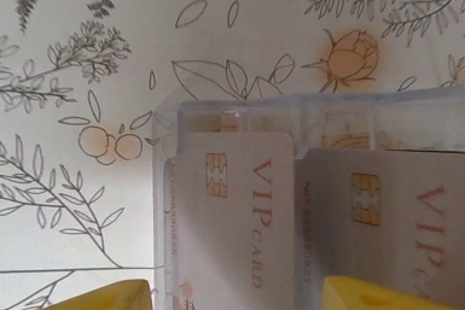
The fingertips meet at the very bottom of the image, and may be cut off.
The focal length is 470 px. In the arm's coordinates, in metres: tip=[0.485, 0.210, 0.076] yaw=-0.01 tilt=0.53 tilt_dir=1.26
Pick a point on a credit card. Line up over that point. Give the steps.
Credit card: pixel (234, 243)
Where the gripper would land: (219, 269)
Offset right in the image ≈ 0.003 m
Offset up in the image ≈ 0.006 m
Image right, in the arm's axes = (cos(yaw), sin(yaw)) = (cos(-0.01), sin(-0.01)) = (1.000, -0.010)
Image up, in the arm's axes = (-sin(yaw), cos(yaw)) = (0.010, 1.000)
Move = offset right · image right + offset up · image up = 0.003 · (1.000, -0.010) + 0.006 · (0.010, 1.000) = (0.003, 0.006) m
New position = tip + move = (0.485, 0.210) + (0.003, 0.006) = (0.488, 0.216) m
Distance to move = √(0.003² + 0.006²) = 0.007 m
Lined up before the move (within 0.02 m)? 0.007 < 0.02, so yes
